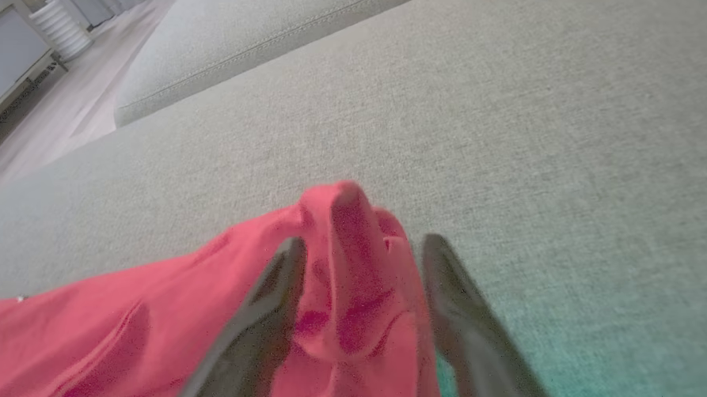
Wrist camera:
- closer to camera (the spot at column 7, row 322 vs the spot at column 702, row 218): the spot at column 702, row 218
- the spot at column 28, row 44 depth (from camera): 2.523 m
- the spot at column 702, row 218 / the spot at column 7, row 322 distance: 0.298 m
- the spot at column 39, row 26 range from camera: 2.707 m
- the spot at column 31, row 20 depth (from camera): 2.604 m
